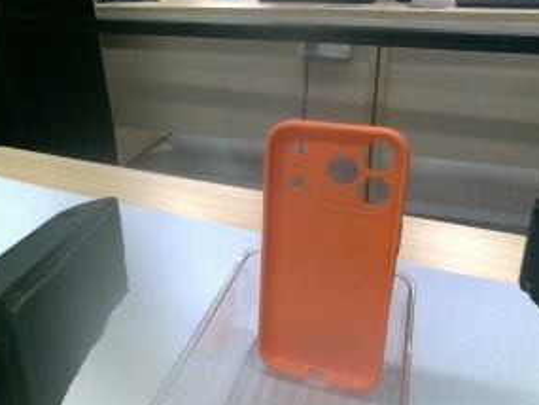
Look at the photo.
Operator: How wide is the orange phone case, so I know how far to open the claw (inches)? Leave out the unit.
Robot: 2.9
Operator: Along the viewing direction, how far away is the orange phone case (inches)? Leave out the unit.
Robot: 9.0
